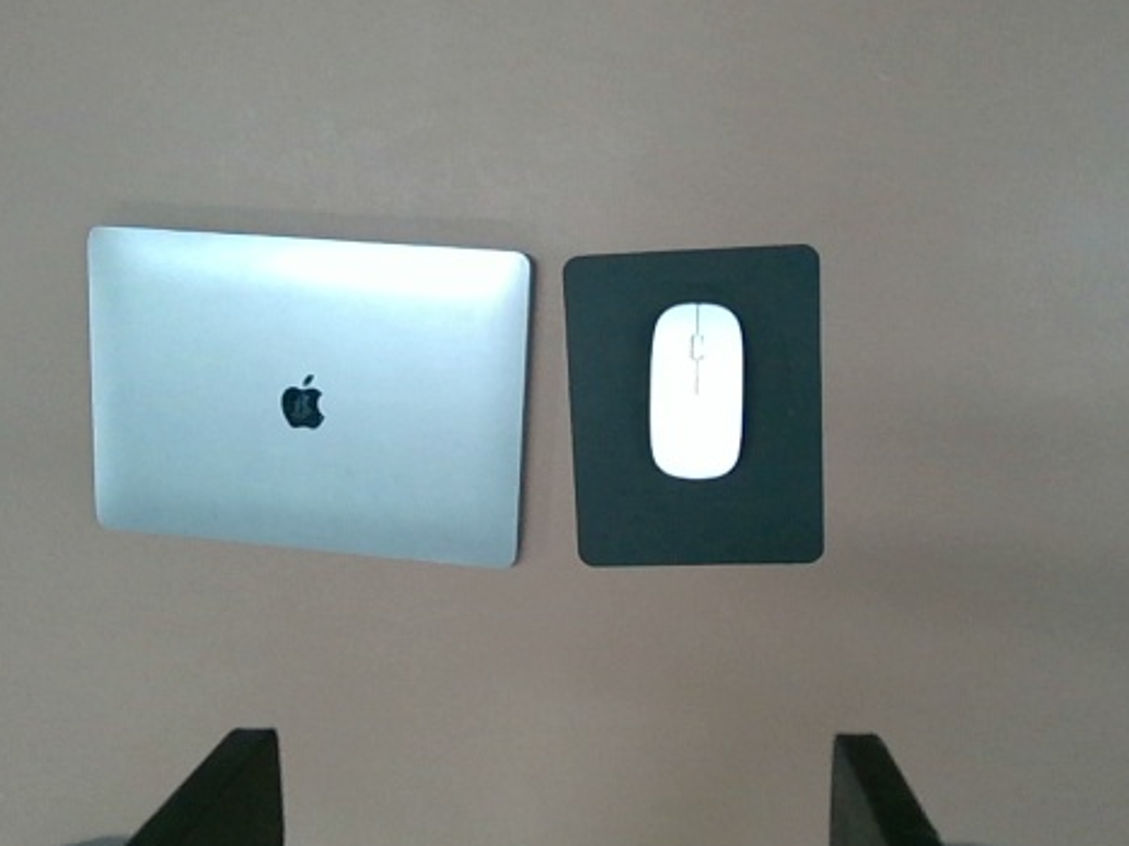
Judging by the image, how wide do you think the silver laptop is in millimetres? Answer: 209
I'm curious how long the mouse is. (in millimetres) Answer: 113
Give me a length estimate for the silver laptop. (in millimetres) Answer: 304
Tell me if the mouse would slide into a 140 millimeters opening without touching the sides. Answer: yes
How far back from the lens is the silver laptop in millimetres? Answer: 631
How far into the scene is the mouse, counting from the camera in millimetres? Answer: 592
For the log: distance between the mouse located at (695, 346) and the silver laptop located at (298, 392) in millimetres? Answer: 268
